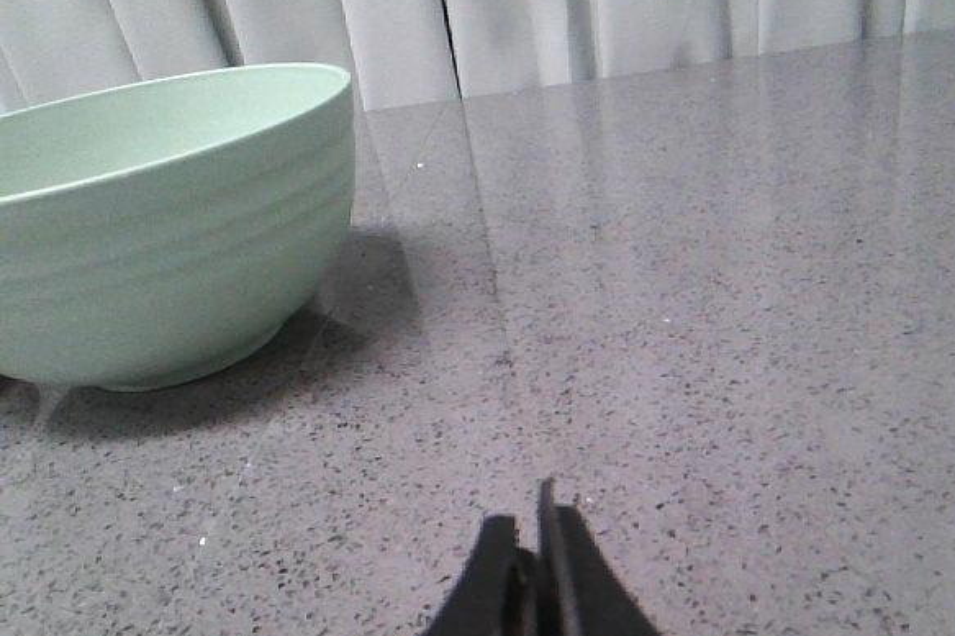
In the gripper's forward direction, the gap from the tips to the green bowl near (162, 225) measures 16 cm.
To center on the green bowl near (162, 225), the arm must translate left.
